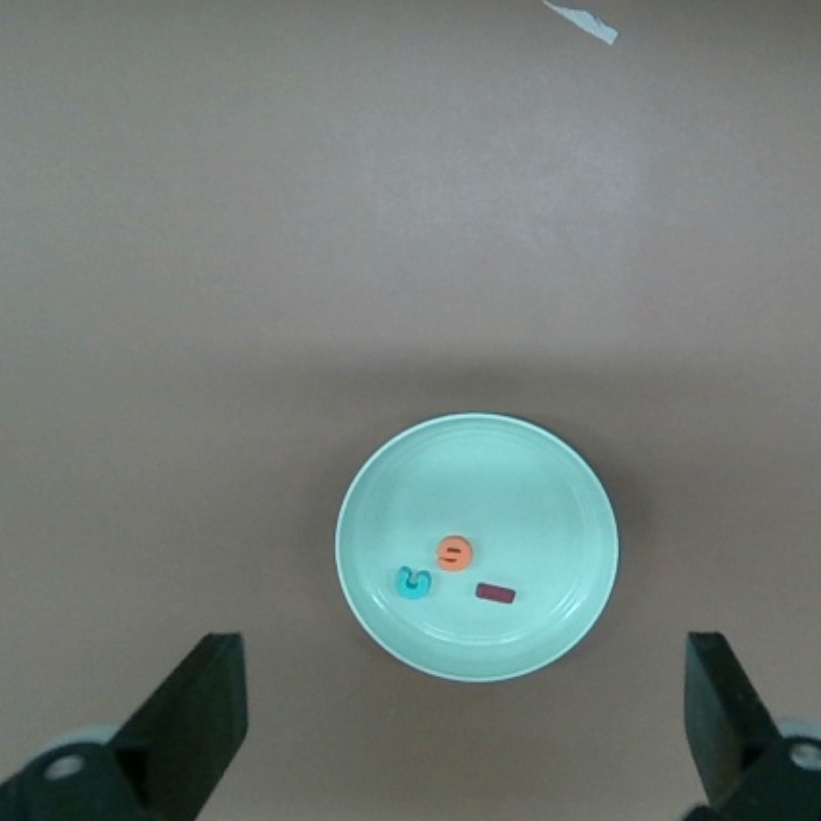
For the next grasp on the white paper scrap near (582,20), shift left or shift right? right
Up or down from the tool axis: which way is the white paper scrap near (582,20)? up
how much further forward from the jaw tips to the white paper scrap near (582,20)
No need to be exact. ~35 centimeters
